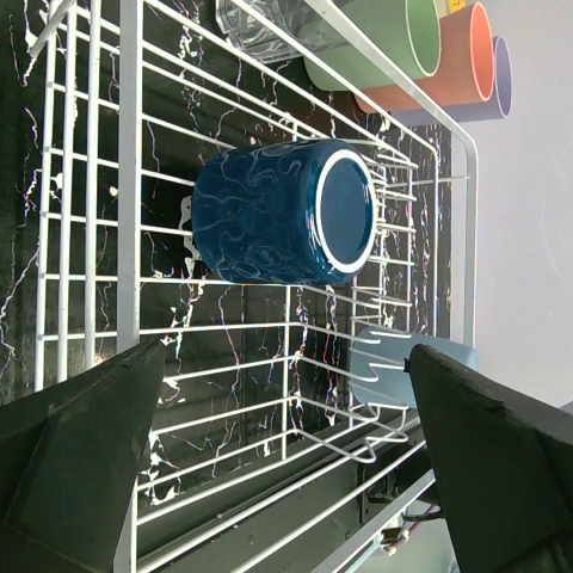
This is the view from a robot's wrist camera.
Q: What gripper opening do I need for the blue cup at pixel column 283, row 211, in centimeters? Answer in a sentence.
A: The true width of the blue cup at pixel column 283, row 211 is 8.1 cm.
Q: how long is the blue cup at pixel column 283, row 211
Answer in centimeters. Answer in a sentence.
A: The longest side of the blue cup at pixel column 283, row 211 is approximately 11.3 cm.
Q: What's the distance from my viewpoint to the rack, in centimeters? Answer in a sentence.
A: Seen from the camera, the rack lies at a depth of 14.7 cm.
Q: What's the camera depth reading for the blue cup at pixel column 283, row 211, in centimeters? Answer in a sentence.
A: The picture puts the blue cup at pixel column 283, row 211 at a depth of 24.8 cm.
